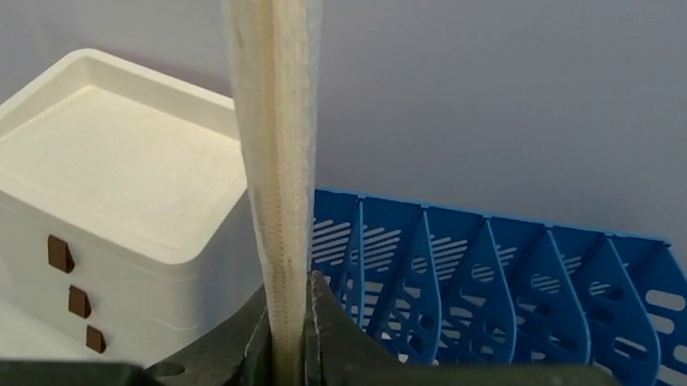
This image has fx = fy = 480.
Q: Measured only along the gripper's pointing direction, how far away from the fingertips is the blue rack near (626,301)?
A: about 108 millimeters
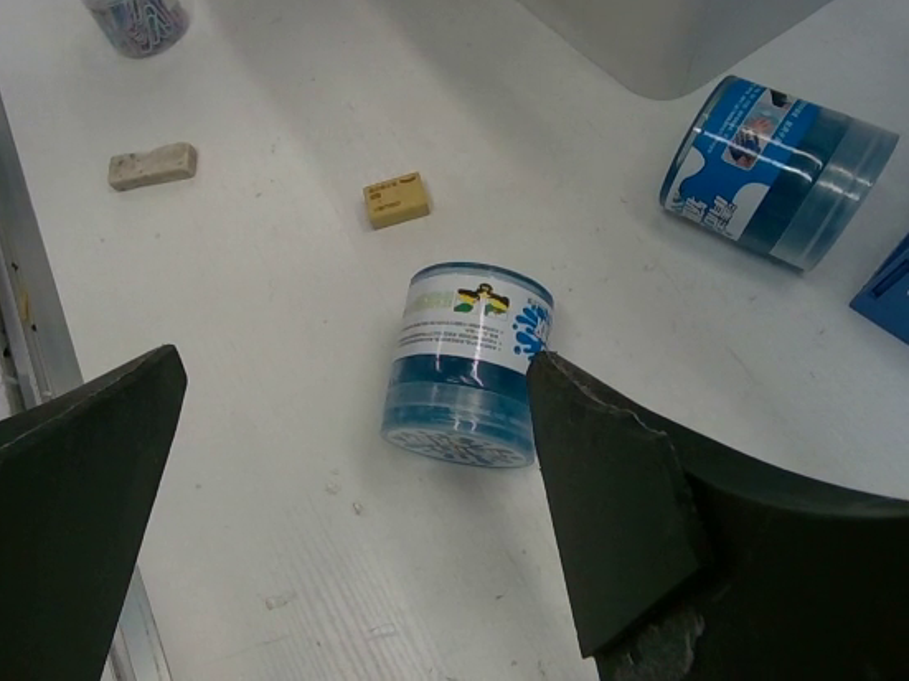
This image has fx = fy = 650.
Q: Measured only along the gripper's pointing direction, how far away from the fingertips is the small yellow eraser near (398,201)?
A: about 178 millimeters
